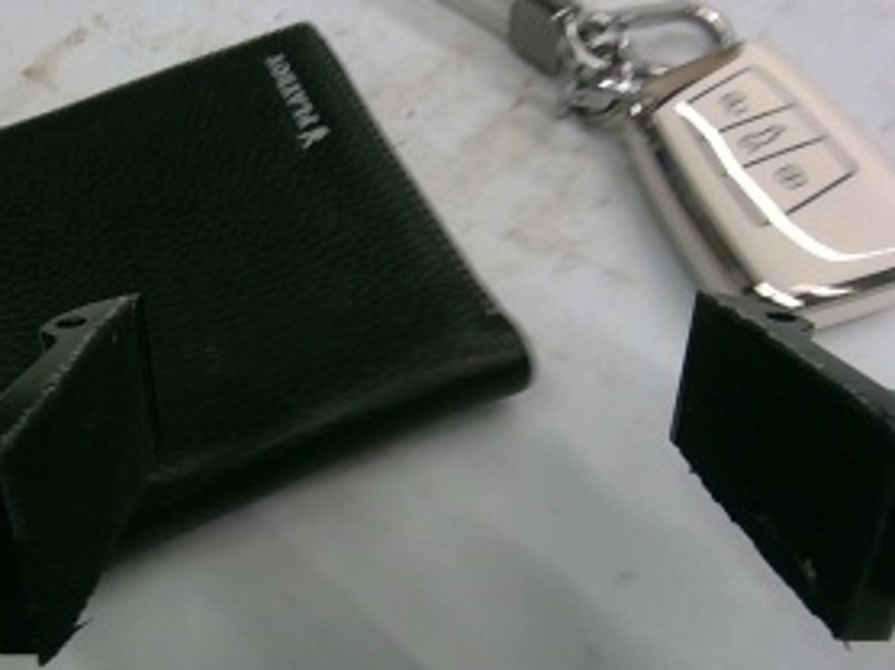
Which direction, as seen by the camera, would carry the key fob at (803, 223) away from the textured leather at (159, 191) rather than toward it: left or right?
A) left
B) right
B
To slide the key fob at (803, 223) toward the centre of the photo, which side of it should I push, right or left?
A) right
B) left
A
